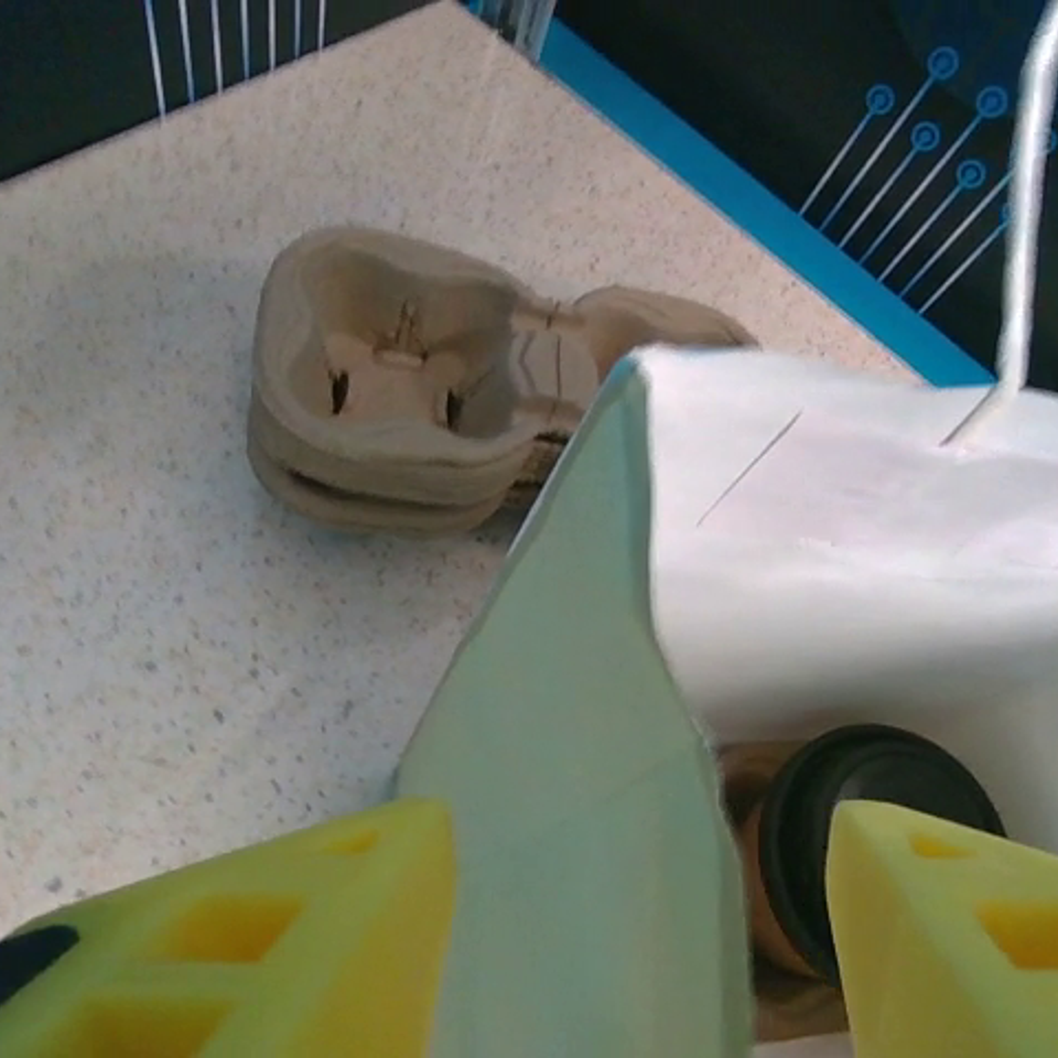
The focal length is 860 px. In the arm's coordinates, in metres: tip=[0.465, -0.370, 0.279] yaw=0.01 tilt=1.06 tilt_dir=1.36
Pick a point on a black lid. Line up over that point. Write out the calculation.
Black lid: pixel (865, 761)
Going straight down, the gripper lands at: (608, 859)
Offset right in the picture ~ 0.142 m
Offset up in the picture ~ 0.067 m
Picture right, in the arm's axes = (cos(yaw), sin(yaw)) = (cos(0.01), sin(0.01)) = (1.000, 0.010)
Picture up, in the arm's axes = (-sin(yaw), cos(yaw)) = (-0.010, 1.000)
Move = offset right * picture right + offset up * picture up = 0.142 * (1.000, 0.010) + 0.067 * (-0.010, 1.000) = (0.141, 0.068) m
Target = tip + move = (0.465, -0.370) + (0.141, 0.068) = (0.606, -0.302) m
Distance to move = sqrt(0.141**2 + 0.068**2) = 0.157 m
Lined up before the move (within 0.02 m)? 0.157 >= 0.02, so no
